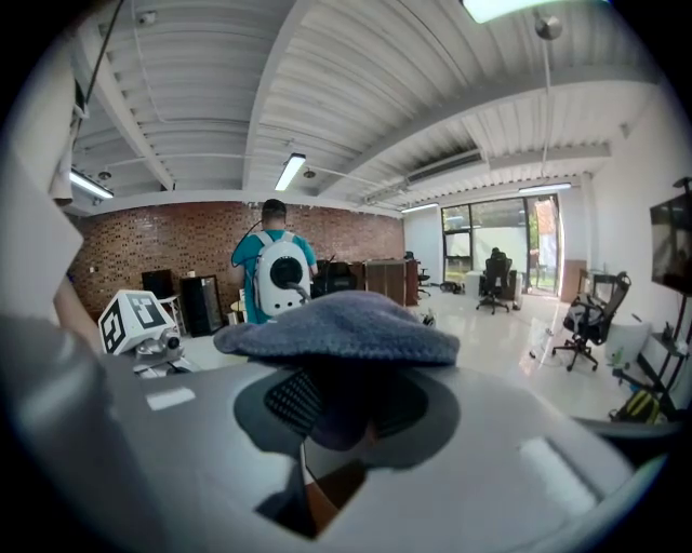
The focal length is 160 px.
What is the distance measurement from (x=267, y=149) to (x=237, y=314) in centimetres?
299.6

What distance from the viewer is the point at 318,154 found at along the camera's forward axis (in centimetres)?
224.1

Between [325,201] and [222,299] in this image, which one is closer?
[222,299]

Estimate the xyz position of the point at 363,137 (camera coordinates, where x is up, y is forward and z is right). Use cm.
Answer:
(185.2, 189.3, 20.4)

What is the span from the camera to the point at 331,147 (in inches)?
81.81

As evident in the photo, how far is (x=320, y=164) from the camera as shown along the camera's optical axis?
2.561 meters

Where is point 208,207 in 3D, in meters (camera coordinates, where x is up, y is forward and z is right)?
(1.192, 2.414, -2.699)

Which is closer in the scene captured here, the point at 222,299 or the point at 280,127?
the point at 280,127

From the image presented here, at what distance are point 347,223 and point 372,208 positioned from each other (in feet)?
3.326

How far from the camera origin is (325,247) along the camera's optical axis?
3.866 m

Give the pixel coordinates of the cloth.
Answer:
(342, 324)

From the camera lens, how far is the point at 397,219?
5.151 m

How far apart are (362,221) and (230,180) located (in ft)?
10.955

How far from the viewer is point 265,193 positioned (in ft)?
9.904

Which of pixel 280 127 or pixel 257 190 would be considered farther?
pixel 257 190

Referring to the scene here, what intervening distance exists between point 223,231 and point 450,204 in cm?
585.9

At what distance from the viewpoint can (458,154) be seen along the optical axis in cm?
189.0

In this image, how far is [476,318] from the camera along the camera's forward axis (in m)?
2.341
